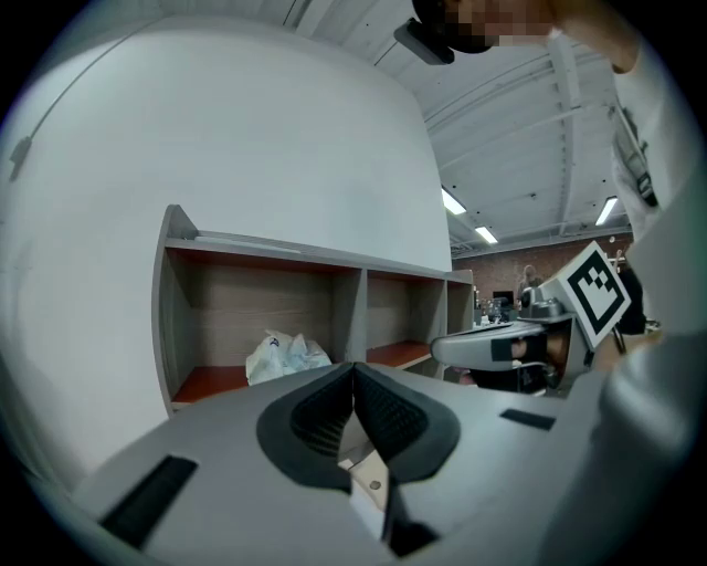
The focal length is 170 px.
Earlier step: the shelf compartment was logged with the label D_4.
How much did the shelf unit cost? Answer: Can't tell from the photo.
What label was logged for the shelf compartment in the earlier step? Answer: The shelf compartment was logged with the label D_4.
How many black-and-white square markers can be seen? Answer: One.
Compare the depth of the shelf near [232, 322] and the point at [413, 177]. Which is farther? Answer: the point at [413, 177]
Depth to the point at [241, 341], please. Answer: about 28.4 cm
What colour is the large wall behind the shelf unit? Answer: White.
